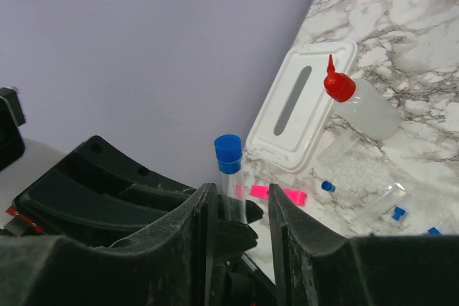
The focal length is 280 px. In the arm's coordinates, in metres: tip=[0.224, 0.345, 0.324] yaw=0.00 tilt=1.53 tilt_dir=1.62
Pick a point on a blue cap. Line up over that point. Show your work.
Blue cap: pixel (229, 150)
Where the gripper would land: (242, 189)
Offset right in the picture ≈ 0.018 m (measured parallel to the ground, though from here the point appears left of the landing spot)
Offset up in the picture ≈ 0.004 m
Picture right, in the arm's axes = (cos(yaw), sin(yaw)) = (cos(0.00), sin(0.00)) = (1.000, 0.000)
Picture up, in the arm's axes = (-sin(yaw), cos(yaw)) = (0.000, 1.000)
Move = offset right × picture right + offset up × picture up = 0.018 × (1.000, 0.000) + 0.004 × (0.000, 1.000) = (0.018, 0.004) m
Target = tip + move = (0.224, 0.345) + (0.018, 0.004) = (0.242, 0.349) m
Length of the move = √(0.018² + 0.004²) = 0.018 m
Lined up before moving (within 0.02 m)? 0.018 < 0.02, so yes
